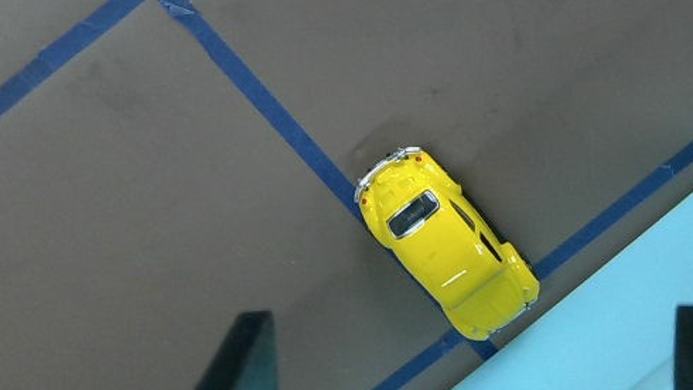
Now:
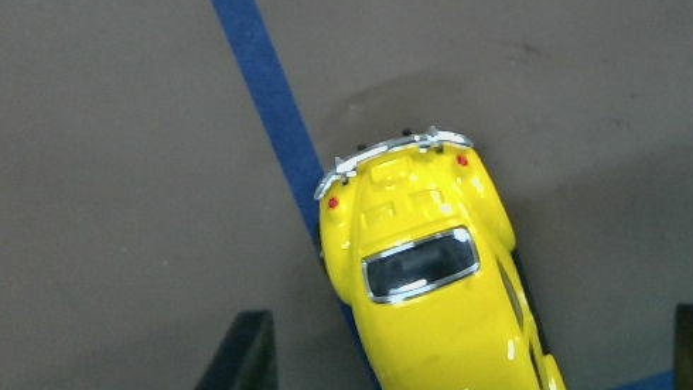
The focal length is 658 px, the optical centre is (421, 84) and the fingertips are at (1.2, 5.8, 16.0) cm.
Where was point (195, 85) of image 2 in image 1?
[278, 169]
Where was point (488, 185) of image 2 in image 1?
[436, 166]
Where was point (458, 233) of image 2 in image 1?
[427, 193]
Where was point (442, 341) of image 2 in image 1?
[434, 246]
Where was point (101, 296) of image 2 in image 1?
[266, 291]
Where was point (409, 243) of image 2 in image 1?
[404, 206]
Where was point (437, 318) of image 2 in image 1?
[428, 236]
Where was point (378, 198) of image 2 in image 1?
[384, 190]
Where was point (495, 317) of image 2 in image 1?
[452, 226]
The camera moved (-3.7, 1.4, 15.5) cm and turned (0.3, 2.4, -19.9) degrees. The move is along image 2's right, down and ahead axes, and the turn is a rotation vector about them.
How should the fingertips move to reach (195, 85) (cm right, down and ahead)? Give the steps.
Match in image 1: (278, 169)
Lens distortion: small
Corrected for the turn = (278, 169) rotated by (-0.3, -2.4, 19.9) degrees = (228, 114)
Disparity in x = 228 − 195 = 33 px
Pixels from centre = 228 − 421 = -193 px
Depth = (focal length × move right − pixels from centre × move ahead) ÷ disparity = (658 × (-3.7) − (-193) × 15.5) ÷ 33 = (-2434.6 − (-2991.5)) ÷ 33 = 556.9 ÷ 33 = 16.9 cm
Right of the camera = (x − centre x) × depth ÷ focal length = (195 − 421) × 16.9 ÷ 658 = -5.8 cm
Down from the camera = (y − centre y) × depth ÷ focal length = (85 − 84) × 16.9 ÷ 658 = 0.0 cm
From the fingertips = (right, down, depth) − fingertips = (-5.8, 0.0, 16.9) − (1.2, 5.8, 16.0) = (-7.0, -5.8, 0.9) cm
Between the fingers? no
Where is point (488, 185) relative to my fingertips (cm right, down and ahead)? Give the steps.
Match in image 1: (436, 166)
Lens distortion: small
Corrected for the turn = (436, 166) rotated by (-0.3, -2.4, 19.9) degrees = (380, 165)
Disparity in x = 380 − 488 = -108 px
Pixels from centre = 380 − 421 = -41 px
Depth = (focal length × move right − pixels from centre × move ahead) ÷ disparity = (658 × (-3.7) − (-41) × 15.5) ÷ (-108) = (-2434.6 − (-635.5)) ÷ (-108) = -1799.1 ÷ (-108) = 16.7 cm
Right of the camera = (x − centre x) × depth ÷ focal length = (488 − 421) × 16.7 ÷ 658 = 1.7 cm
Down from the camera = (y − centre y) × depth ÷ focal length = (185 − 84) × 16.7 ÷ 658 = 2.6 cm
From the fingertips = (right, down, depth) − fingertips = (1.7, 2.6, 16.7) − (1.2, 5.8, 16.0) = (0.5, -3.2, 0.7) cm
Between the fingers? no
